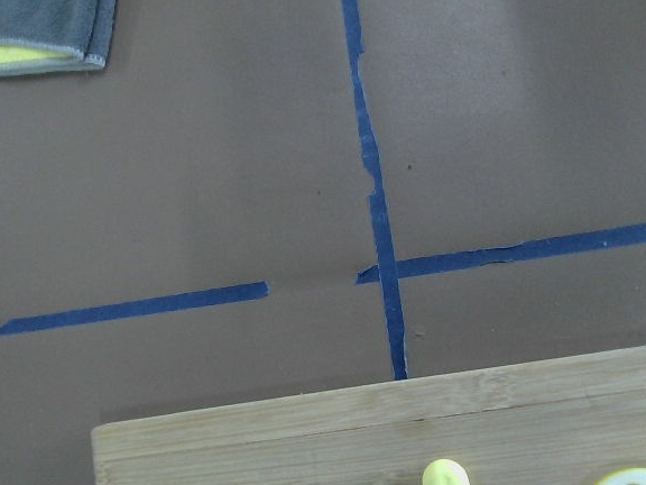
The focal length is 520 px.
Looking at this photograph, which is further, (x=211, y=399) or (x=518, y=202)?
(x=211, y=399)

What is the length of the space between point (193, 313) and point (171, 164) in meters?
0.098

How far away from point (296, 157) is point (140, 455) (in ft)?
0.648

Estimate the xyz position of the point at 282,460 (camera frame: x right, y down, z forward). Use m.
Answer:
(-0.022, 0.118, 0.279)

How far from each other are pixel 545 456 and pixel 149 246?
0.255m

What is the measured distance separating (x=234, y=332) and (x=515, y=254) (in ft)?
0.549

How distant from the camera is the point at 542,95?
289mm

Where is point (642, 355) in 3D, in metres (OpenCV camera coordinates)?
(0.153, 0.054, 0.249)

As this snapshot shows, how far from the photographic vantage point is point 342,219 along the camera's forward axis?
306 millimetres

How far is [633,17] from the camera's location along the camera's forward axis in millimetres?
283

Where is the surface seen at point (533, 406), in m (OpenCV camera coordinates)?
(0.104, 0.081, 0.256)

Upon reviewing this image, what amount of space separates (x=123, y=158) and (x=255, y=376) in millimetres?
168

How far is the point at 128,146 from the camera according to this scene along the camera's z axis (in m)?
0.345

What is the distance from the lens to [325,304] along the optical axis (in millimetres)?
302

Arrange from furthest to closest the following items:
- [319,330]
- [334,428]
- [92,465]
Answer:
[92,465], [319,330], [334,428]

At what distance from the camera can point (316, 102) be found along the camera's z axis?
31.8cm

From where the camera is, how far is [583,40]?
0.943 ft

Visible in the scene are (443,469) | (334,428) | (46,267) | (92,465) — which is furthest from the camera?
(46,267)

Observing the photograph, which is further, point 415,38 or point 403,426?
point 415,38

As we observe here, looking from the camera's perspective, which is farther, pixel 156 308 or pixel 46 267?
pixel 46 267

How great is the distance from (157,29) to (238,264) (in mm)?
171

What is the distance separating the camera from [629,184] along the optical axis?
0.898 feet

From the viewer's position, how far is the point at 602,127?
280mm
